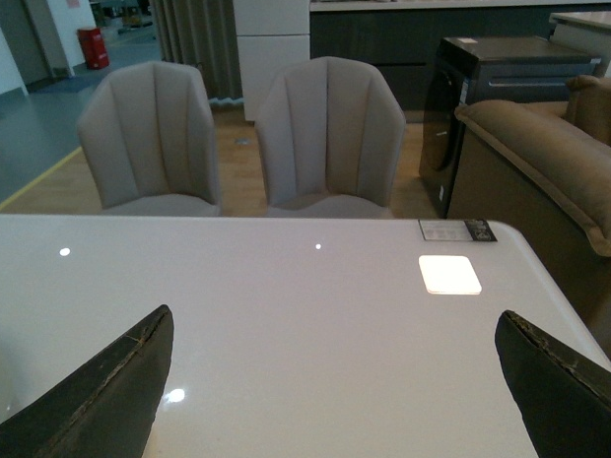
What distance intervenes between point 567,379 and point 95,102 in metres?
1.443

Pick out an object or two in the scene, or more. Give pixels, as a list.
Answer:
- brown sofa (549, 161)
- black cabinet (490, 82)

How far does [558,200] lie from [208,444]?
116.2 centimetres

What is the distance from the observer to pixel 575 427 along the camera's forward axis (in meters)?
0.075

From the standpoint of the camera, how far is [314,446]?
0.426 metres

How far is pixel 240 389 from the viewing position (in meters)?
0.485

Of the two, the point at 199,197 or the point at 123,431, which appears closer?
the point at 123,431

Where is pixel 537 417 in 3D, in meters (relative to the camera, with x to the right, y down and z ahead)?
(0.050, 0.041, 0.084)

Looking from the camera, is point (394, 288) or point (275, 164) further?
point (275, 164)

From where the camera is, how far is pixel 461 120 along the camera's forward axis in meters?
1.807

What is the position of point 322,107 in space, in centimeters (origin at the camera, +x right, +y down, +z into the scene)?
(5.6, -39.6, 128.6)

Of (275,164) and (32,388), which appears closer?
(32,388)

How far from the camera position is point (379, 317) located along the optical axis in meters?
0.591

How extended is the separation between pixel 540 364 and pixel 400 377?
17.88 inches

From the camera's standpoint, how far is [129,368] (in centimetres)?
7.7

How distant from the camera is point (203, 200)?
1480 millimetres

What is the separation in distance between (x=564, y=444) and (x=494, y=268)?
67.4cm

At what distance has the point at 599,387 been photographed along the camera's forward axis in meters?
0.072
